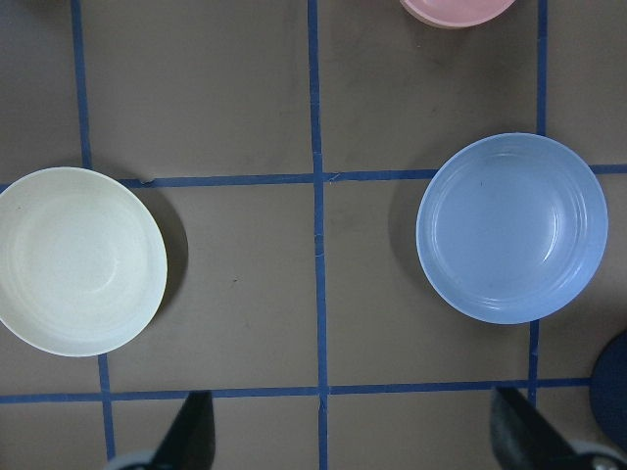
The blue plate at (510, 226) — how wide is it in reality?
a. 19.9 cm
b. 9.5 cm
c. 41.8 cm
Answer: a.
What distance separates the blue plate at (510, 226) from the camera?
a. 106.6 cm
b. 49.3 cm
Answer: b.
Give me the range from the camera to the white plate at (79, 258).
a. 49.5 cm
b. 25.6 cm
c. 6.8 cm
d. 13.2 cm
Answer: a.
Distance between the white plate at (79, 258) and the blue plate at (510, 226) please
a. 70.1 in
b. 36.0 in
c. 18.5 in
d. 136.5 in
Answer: c.
